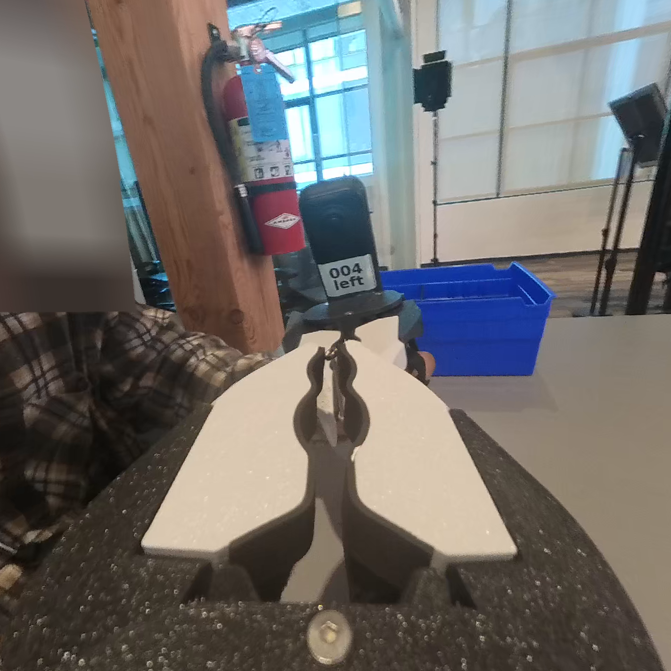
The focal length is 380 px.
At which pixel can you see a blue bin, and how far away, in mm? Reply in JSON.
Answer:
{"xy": [481, 319], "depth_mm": 447}

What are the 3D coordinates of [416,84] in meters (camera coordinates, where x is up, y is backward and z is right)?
(1.884, -3.139, 0.620)

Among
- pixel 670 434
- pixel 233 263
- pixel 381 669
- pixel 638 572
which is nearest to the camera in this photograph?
pixel 381 669

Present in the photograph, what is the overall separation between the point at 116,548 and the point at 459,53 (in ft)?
17.921

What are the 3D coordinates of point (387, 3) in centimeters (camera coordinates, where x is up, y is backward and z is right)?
(275.8, -353.7, 43.7)

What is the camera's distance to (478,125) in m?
4.587

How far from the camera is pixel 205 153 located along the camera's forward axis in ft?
2.325

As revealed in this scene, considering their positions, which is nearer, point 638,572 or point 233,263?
point 638,572

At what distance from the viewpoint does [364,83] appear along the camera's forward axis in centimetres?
446.1

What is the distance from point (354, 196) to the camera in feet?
0.851

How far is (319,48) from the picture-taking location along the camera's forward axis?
4451 millimetres

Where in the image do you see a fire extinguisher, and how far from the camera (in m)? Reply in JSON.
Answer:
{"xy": [266, 176], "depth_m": 0.737}

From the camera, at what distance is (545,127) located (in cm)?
446.4

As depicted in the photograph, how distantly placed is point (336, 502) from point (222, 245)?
59.1 centimetres

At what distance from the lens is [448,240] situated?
16.279 ft

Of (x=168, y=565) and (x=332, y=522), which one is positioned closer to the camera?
(x=168, y=565)

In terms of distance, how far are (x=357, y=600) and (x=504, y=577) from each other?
20.6cm

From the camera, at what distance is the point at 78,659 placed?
45 millimetres

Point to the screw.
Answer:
(339, 395)

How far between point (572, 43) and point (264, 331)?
16.710ft
